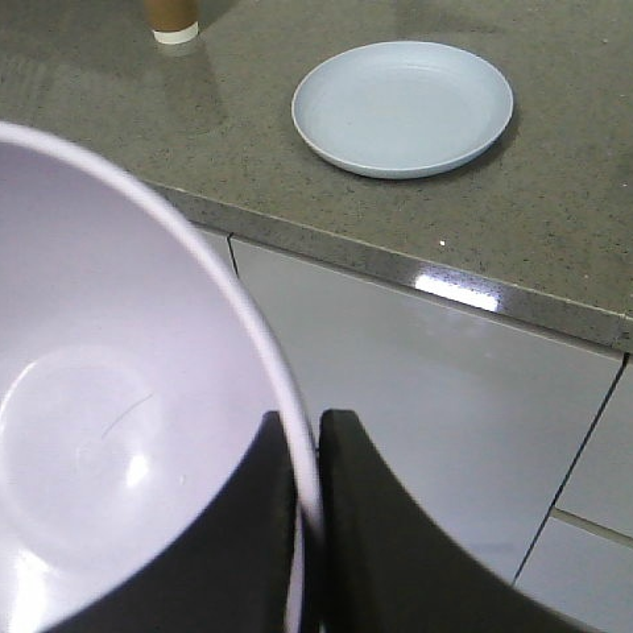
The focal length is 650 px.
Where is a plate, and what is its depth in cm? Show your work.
Location: (387, 108)
Opposite edges: (292, 110), (512, 110)
Apparent size = 512 - 292 = 220 px
Actual size ≈ 21.9 cm
Distance from the camera = focal length × actual size / apparent size = 650 × 21.9 / 220 = 64.7 cm
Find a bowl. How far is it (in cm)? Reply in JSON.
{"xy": [89, 375], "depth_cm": 16.1}
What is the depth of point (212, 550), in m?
0.073
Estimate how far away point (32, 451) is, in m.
0.162
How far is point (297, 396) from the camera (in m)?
0.104
